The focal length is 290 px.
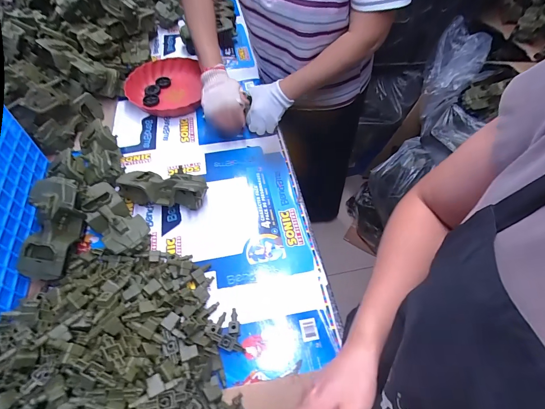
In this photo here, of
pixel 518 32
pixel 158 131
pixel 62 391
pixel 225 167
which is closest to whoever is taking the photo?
pixel 62 391

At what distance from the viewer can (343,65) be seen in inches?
24.71

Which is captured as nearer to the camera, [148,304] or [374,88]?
[148,304]

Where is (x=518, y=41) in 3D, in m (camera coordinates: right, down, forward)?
(0.856, -0.566, 0.997)

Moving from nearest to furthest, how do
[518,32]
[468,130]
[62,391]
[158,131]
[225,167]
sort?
[62,391] → [225,167] → [158,131] → [468,130] → [518,32]

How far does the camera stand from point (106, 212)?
21.99 inches

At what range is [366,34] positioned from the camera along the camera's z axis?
0.555 meters

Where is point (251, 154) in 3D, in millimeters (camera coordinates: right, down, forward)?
(-53, -127, 734)

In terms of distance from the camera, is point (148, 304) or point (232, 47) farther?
point (232, 47)

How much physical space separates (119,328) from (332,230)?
3.738 feet

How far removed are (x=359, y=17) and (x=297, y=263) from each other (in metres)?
0.480

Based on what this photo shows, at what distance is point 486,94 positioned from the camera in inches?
34.36

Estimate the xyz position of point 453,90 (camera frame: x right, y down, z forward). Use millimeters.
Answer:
(708, -445, 1125)

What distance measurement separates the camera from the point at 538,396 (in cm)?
13.9

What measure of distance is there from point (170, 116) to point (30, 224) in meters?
0.401

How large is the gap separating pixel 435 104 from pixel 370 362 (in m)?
1.182

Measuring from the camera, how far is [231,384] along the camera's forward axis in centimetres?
45.4

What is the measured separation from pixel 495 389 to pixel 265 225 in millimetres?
478

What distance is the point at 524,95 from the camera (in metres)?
0.217

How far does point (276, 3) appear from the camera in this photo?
579mm

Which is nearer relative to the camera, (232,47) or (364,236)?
(232,47)

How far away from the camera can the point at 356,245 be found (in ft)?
4.535

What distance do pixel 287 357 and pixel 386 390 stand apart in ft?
0.795
